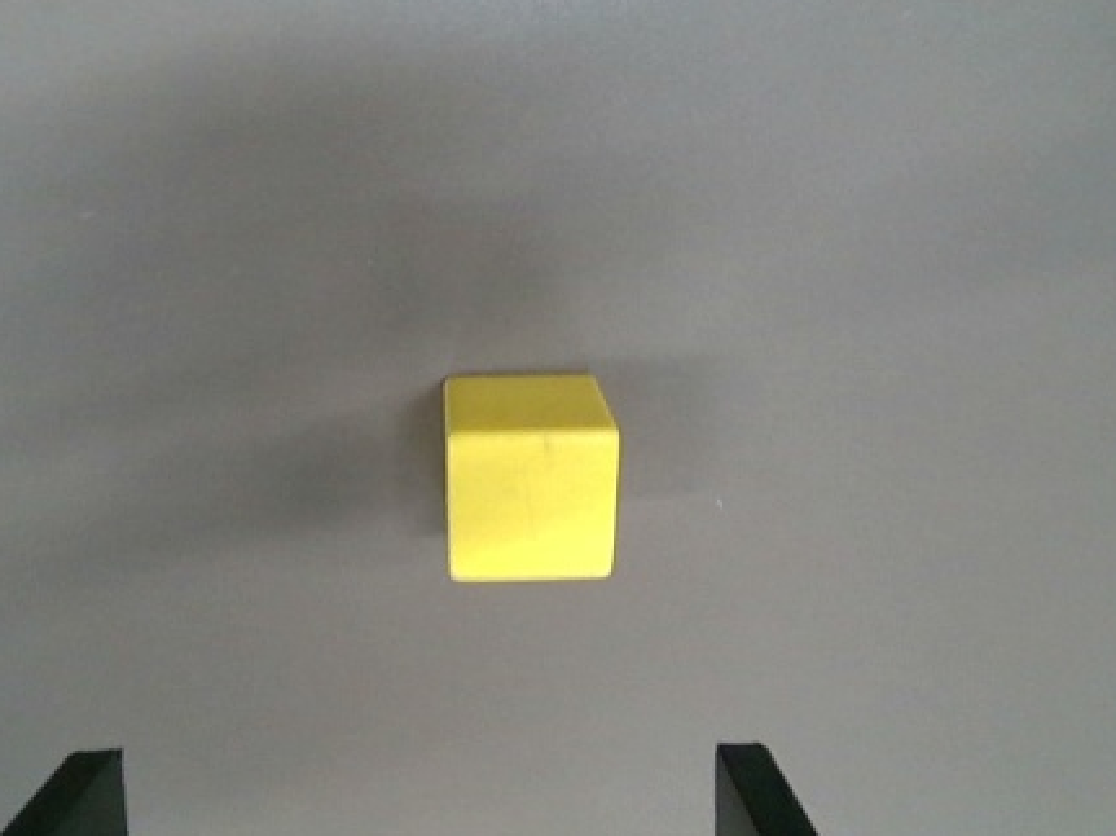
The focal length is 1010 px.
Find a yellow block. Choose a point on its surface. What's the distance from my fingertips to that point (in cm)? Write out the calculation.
Where the fingertips would meet: at (422, 764), depth ≈ 16.4 cm
Yellow block: at (529, 436), depth ≈ 28.7 cm
Ahead = object depth - fingertip depth = 28.7 - 16.4 = 12.3 cm
Right of the fingertips ≈ 2.3 cm
Down from the fingertips ≈ -4.9 cm
Distance = √(ahead² + right² + down²) = √(12.3² + 2.3² + (-4.9)²) = 13.4 cm
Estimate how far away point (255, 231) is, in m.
0.307
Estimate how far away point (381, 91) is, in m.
0.295
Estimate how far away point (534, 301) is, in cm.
32.1
